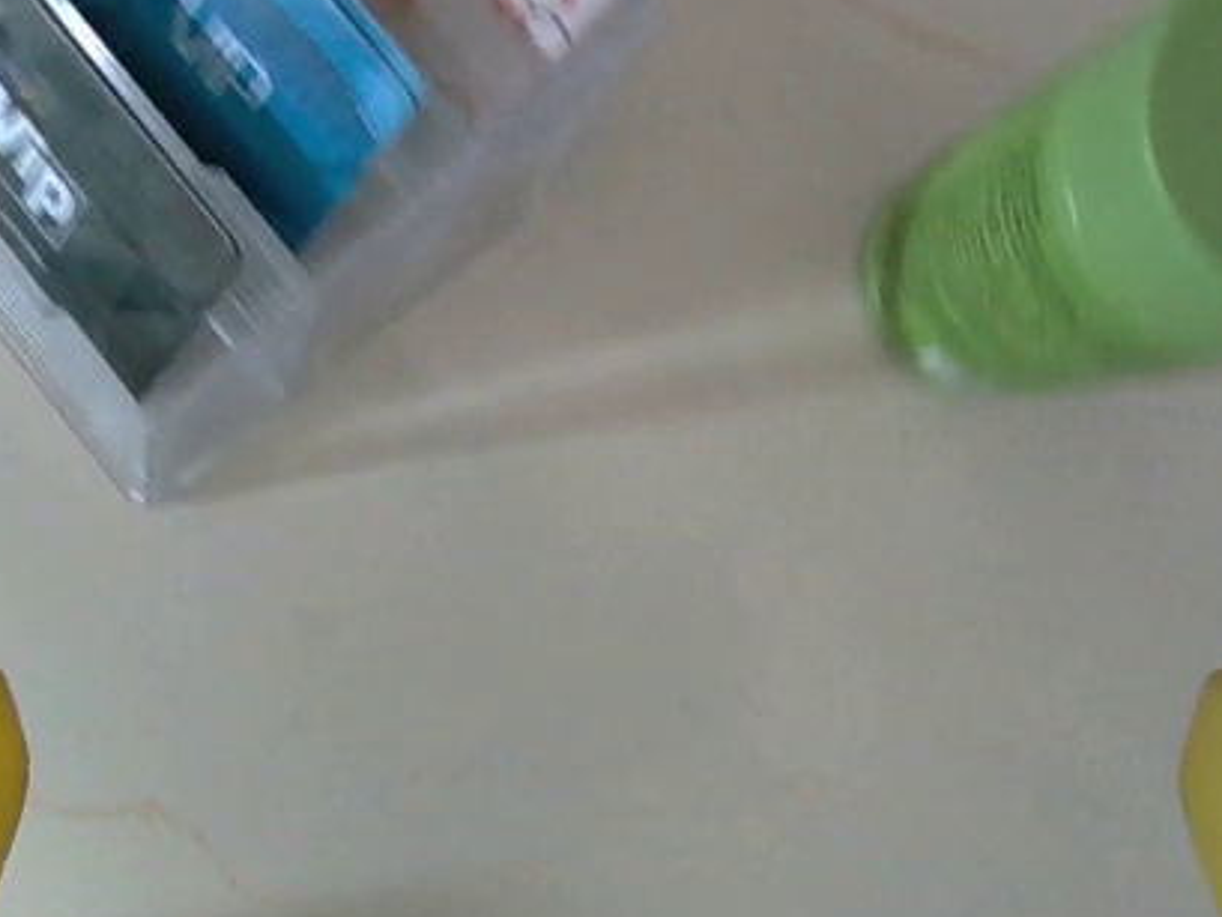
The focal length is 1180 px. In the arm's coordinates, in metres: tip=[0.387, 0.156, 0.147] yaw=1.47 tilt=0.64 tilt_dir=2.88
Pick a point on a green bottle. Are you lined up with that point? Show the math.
Green bottle: pixel (1208, 165)
Where the gripper would land if it went straight down: (523, 599)
Error right in the picture ≈ 0.073 m
Error up in the picture ≈ 0.056 m
Picture right, in the arm's axes = (cos(yaw), sin(yaw)) = (cos(1.47), sin(1.47)) = (0.101, 0.995)
Picture up, in the arm's axes = (-sin(yaw), cos(yaw)) = (-0.995, 0.101)
Move = error right × picture right + error up × picture up = 0.073 × (0.101, 0.995) + 0.056 × (-0.995, 0.101) = (-0.048, 0.078) m
New position = tip + move = (0.387, 0.156) + (-0.048, 0.078) = (0.339, 0.234) m
Length of the move = √((-0.048)² + 0.078²) = 0.092 m
Lined up (within 0.02 m)? 0.092 ≥ 0.02, so no
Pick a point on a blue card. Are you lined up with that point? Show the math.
Blue card: pixel (222, 13)
Where the gripper would land if it went straight down: (523, 599)
Error right in the picture ≈ -0.051 m
Error up in the picture ≈ 0.094 m
Picture right, in the arm's axes = (cos(yaw), sin(yaw)) = (cos(1.47), sin(1.47)) = (0.101, 0.995)
Picture up, in the arm's axes = (-sin(yaw), cos(yaw)) = (-0.995, 0.101)
Move = error right × picture right + error up × picture up = -0.051 × (0.101, 0.995) + 0.094 × (-0.995, 0.101) = (-0.099, -0.041) m
New position = tip + move = (0.387, 0.156) + (-0.099, -0.041) = (0.288, 0.115) m
Length of the move = √((-0.099)² + (-0.041)²) = 0.107 m
Lined up (within 0.02 m)? 0.107 ≥ 0.02, so no
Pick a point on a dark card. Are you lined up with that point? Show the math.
Dark card: pixel (31, 165)
Where the gripper would land if it went straight down: (523, 599)
Error right in the picture ≈ -0.085 m
Error up in the picture ≈ 0.073 m
Picture right, in the arm's axes = (cos(yaw), sin(yaw)) = (cos(1.47), sin(1.47)) = (0.101, 0.995)
Picture up, in the arm's axes = (-sin(yaw), cos(yaw)) = (-0.995, 0.101)
Move = error right × picture right + error up × picture up = -0.085 × (0.101, 0.995) + 0.073 × (-0.995, 0.101) = (-0.081, -0.077) m
New position = tip + move = (0.387, 0.156) + (-0.081, -0.077) = (0.306, 0.079) m
Length of the move = √((-0.081)² + (-0.077)²) = 0.112 m
Lined up (within 0.02 m)? 0.112 ≥ 0.02, so no
